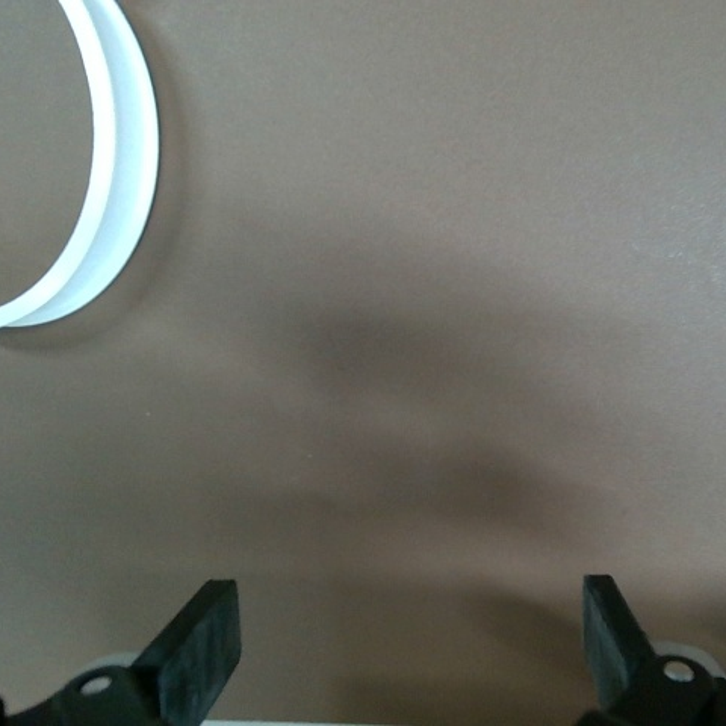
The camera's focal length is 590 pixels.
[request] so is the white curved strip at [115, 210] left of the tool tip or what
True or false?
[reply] True.
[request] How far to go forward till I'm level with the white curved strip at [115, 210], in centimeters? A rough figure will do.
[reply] 6 cm.
